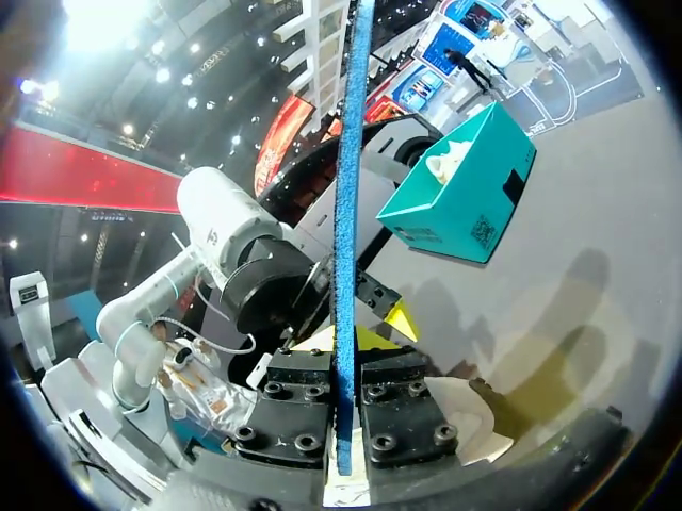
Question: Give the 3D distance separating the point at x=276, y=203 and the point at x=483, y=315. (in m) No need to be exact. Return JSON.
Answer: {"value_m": 2.6}

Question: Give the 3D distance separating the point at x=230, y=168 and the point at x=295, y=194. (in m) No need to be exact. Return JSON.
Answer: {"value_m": 4.4}

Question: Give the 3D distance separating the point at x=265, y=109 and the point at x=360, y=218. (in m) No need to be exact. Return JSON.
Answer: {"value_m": 5.4}

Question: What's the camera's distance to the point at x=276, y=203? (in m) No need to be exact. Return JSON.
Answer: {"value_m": 2.6}

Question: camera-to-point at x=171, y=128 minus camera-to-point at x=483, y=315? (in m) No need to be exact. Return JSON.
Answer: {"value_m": 3.3}

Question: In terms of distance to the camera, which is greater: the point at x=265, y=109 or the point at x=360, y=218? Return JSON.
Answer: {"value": "point at x=265, y=109"}

